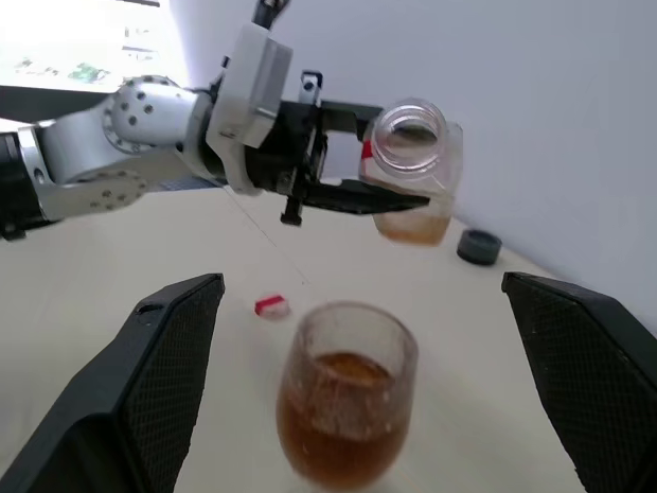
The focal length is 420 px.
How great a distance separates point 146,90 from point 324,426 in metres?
0.224

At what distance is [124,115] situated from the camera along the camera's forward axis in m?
0.257

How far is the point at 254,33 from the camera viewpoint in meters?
0.204

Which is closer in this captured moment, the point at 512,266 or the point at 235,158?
the point at 235,158

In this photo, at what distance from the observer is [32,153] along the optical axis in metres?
0.264

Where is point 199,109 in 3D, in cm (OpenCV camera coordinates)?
(-7.9, -8.4, 25.4)

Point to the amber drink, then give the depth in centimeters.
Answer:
(340, 418), 19.4 centimeters

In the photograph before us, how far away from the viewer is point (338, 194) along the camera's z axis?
0.257 m

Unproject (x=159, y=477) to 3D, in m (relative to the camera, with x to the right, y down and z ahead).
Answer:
(-0.027, 0.037, 0.065)

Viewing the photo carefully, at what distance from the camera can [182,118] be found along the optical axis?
254 millimetres

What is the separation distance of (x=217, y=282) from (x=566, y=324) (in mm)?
75

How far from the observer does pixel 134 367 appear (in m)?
0.062

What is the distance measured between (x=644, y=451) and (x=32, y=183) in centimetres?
32.4

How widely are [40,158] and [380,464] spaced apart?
0.278m

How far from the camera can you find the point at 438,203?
0.808 feet

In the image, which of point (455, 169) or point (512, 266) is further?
point (512, 266)

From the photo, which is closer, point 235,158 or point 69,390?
point 69,390

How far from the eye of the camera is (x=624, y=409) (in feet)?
0.210
